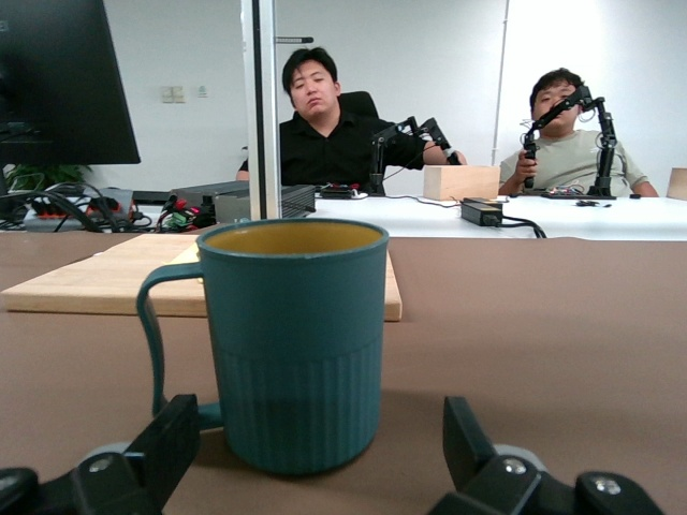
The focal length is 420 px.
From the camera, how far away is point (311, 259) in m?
0.147

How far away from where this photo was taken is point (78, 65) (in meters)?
0.827

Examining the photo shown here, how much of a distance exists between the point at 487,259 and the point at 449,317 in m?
0.209

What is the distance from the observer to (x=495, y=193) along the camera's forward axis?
1.222 meters

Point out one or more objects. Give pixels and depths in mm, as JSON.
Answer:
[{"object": "cup", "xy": [295, 342], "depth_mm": 155}]

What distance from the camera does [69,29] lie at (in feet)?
2.644

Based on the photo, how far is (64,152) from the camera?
89.0 cm

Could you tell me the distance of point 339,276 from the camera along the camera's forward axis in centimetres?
15.3

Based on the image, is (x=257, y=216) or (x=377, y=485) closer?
(x=377, y=485)

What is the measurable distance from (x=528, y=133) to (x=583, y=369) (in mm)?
969

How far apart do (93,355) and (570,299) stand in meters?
0.393

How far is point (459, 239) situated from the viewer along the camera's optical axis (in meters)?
0.628

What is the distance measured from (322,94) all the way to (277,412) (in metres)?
1.730

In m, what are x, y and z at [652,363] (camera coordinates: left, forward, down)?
(-0.201, 0.272, 0.067)

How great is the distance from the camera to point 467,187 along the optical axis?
1.186m

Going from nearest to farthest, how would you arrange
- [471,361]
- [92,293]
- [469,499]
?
[469,499] < [471,361] < [92,293]

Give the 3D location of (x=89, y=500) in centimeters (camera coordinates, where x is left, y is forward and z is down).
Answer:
(5.7, 9.2, 5.3)

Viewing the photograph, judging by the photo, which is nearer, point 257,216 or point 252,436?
point 252,436
